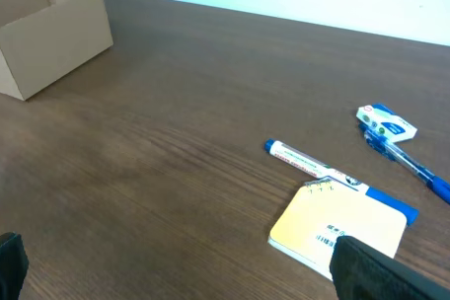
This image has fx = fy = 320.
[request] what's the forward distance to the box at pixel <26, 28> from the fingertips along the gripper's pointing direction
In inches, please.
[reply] about 14.0 in
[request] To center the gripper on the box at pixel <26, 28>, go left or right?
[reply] left
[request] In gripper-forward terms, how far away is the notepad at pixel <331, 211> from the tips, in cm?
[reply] about 13.7 cm
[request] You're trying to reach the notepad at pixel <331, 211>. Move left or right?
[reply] right
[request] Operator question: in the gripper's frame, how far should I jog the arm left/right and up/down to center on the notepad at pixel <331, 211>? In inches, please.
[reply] right by 4.8 in and down by 3.7 in
